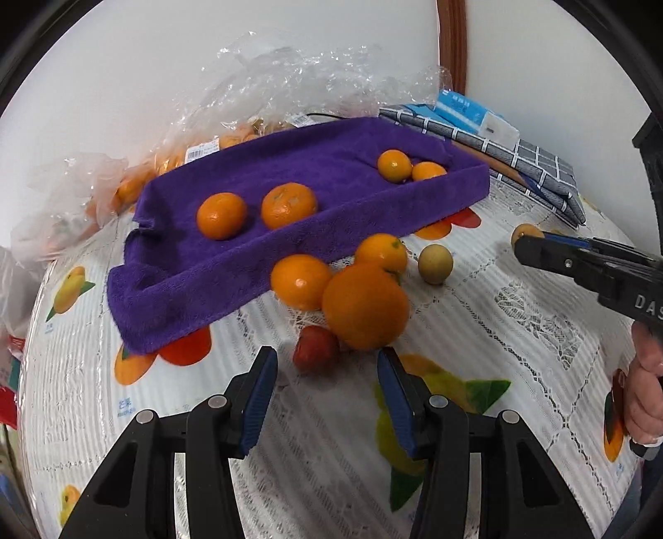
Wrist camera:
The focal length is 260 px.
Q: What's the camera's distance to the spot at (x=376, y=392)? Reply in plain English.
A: The depth is 115 millimetres.
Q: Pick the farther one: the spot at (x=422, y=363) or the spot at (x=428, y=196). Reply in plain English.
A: Probably the spot at (x=428, y=196).
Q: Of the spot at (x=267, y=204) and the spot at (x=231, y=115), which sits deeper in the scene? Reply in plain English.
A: the spot at (x=231, y=115)
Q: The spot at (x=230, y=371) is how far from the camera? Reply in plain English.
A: I'd say 126 millimetres.
